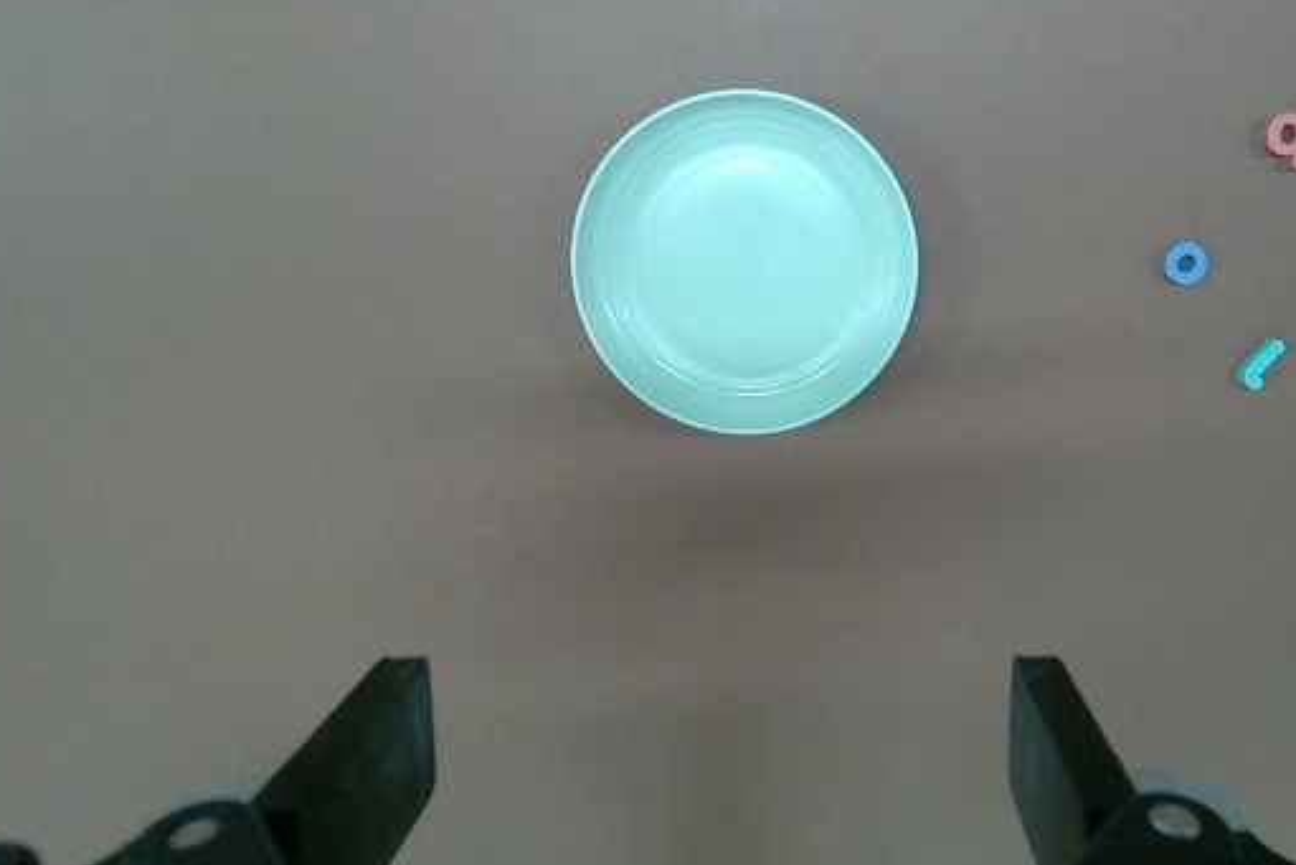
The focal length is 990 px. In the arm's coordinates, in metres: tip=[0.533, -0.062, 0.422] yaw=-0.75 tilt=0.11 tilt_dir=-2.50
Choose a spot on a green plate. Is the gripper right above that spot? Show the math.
Green plate: pixel (741, 244)
Going straight down, the gripper lands at: (783, 274)
Offset right in the picture ≈ -0.023 m
Offset up in the picture ≈ 0.018 m
Picture right, in the arm's axes = (cos(yaw), sin(yaw)) = (cos(-0.75), sin(-0.75)) = (0.732, -0.682)
Picture up, in the arm's axes = (-sin(yaw), cos(yaw)) = (0.682, 0.732)
Move = offset right × picture right + offset up × picture up = -0.023 × (0.732, -0.682) + 0.018 × (0.682, 0.732) = (-0.005, 0.029) m
New position = tip + move = (0.533, -0.062) + (-0.005, 0.029) = (0.528, -0.033) m
Length of the move = √((-0.005)² + 0.029²) = 0.029 m
Lined up (within 0.02 m)? 0.029 ≥ 0.02, so no
